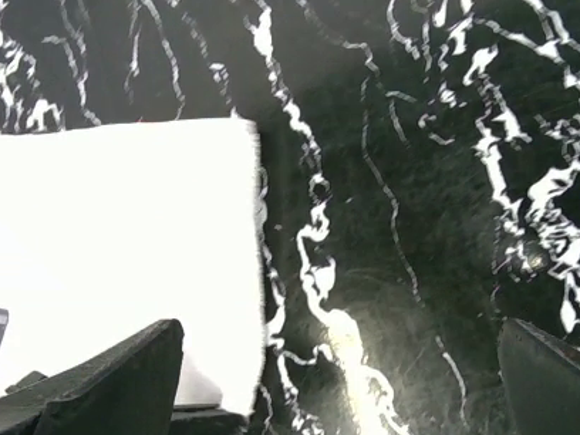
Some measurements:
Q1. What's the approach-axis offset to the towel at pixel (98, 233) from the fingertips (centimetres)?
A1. 18.5

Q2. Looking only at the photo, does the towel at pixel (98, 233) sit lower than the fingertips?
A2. no

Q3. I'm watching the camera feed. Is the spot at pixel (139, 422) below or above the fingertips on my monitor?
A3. below

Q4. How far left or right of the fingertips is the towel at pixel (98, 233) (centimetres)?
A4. 17.1 left

